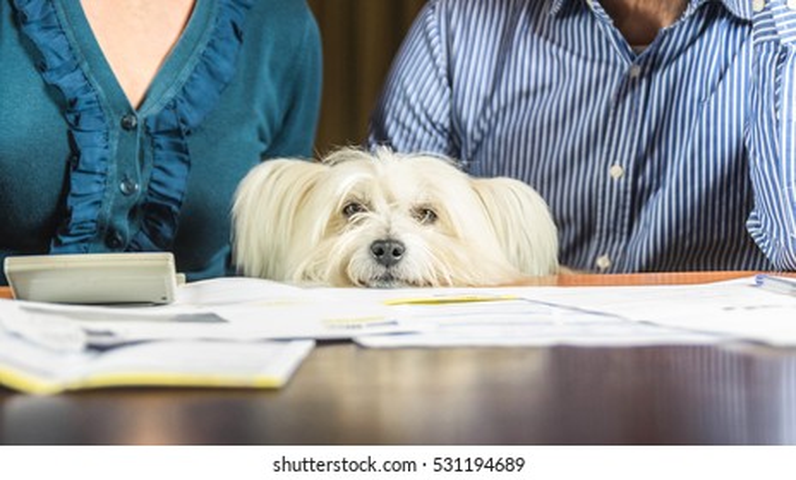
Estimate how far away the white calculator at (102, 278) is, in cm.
189.8
